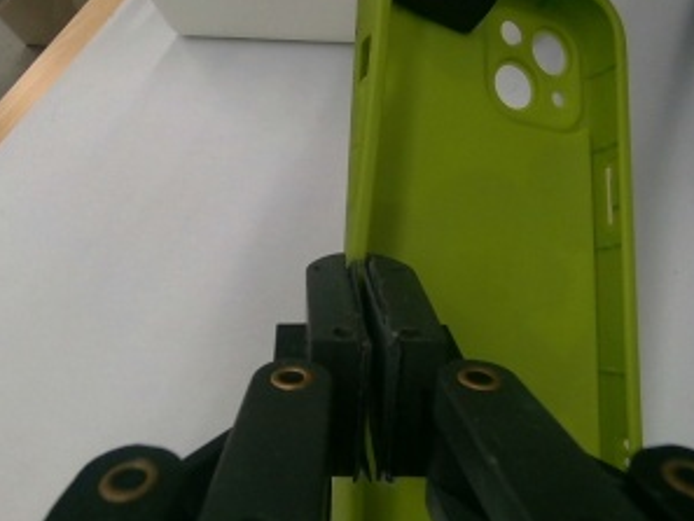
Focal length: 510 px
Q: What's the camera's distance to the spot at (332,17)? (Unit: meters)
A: 0.301 m from the camera.
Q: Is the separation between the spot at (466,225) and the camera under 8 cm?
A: no
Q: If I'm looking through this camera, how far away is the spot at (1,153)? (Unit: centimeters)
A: Its depth is about 37.0 cm.
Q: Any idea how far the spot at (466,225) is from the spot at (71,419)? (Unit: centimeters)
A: It comes to 20.9 cm.
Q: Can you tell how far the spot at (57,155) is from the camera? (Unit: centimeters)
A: Its depth is about 34.9 cm.
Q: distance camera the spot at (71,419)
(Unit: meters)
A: Looks like 0.235 m.
